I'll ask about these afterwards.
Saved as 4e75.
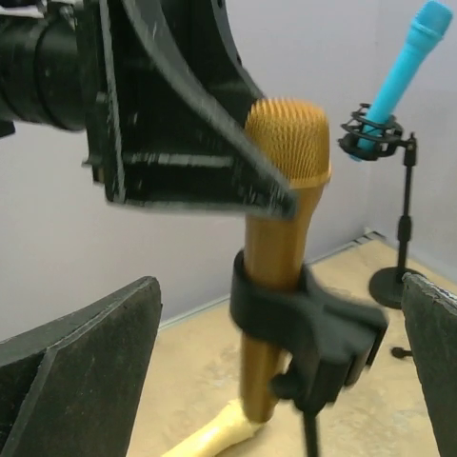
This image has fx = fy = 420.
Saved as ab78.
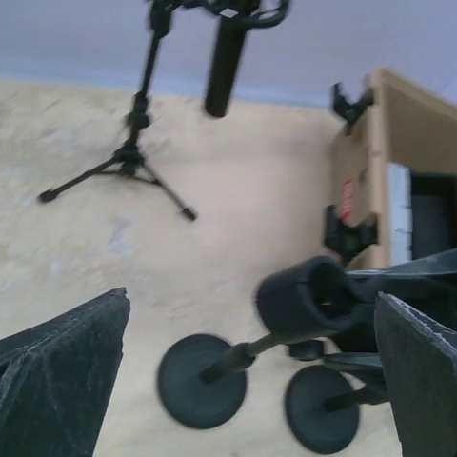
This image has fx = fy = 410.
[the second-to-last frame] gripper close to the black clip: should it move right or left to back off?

Left.

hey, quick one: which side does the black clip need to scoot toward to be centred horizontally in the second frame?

Left.

